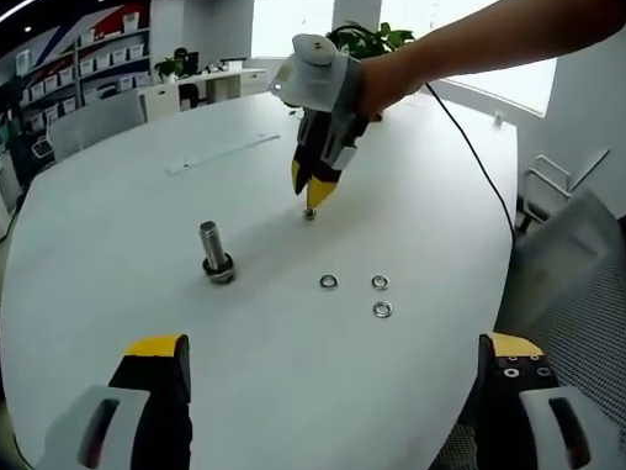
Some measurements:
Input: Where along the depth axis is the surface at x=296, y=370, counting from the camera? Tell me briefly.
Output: Roughly 195 mm from the viewpoint.
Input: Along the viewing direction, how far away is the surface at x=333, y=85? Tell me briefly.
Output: About 213 mm.
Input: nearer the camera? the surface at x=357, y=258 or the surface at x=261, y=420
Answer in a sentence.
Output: The surface at x=261, y=420 is closest.
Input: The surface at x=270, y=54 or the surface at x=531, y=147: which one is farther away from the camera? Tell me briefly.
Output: the surface at x=270, y=54
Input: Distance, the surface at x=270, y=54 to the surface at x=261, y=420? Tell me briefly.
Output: About 4069 mm, straight-line.
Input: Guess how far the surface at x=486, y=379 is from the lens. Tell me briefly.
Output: Roughly 70 mm from the viewpoint.
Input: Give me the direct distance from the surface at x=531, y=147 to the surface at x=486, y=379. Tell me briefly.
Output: 2443 mm or so.
